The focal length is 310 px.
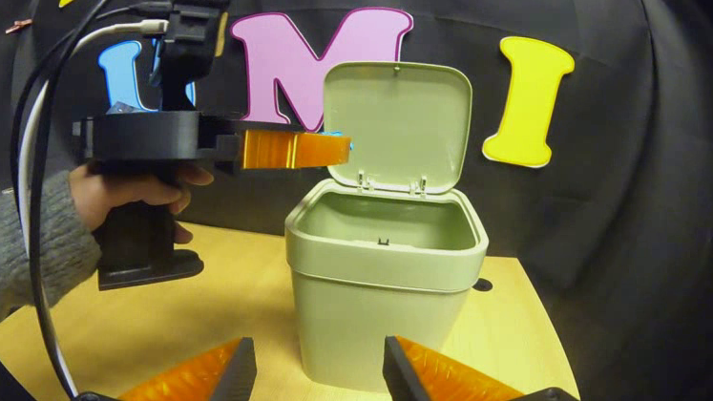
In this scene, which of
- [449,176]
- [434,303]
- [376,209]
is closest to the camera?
[434,303]

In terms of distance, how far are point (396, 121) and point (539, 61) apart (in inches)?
13.74

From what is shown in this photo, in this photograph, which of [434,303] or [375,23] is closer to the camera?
[434,303]

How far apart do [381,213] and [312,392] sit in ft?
1.02

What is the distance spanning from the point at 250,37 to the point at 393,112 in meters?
0.35

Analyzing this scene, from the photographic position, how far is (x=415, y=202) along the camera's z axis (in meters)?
0.43

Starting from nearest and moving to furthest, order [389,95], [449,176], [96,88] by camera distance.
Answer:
[389,95]
[449,176]
[96,88]

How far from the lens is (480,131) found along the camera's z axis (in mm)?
535

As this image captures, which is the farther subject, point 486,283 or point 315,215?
point 486,283

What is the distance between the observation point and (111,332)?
1.213 ft

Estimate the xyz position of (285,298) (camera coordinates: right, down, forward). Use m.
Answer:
(-0.132, 0.213, 0.554)

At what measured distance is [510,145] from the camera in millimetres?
536

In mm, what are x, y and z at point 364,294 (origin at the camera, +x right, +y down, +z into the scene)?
(9, 98, 273)

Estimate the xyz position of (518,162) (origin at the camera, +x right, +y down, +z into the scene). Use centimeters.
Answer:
(32.6, -8.8, 55.1)

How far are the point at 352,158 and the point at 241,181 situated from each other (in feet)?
1.23

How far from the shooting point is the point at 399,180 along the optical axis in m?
0.42

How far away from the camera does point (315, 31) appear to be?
0.48 meters

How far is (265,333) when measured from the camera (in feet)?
1.49

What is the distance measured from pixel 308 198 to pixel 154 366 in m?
0.39

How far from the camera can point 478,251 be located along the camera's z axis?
0.25m

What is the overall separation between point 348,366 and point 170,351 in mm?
297

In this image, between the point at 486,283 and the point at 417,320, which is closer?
the point at 417,320

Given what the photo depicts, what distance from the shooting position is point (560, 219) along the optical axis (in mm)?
606
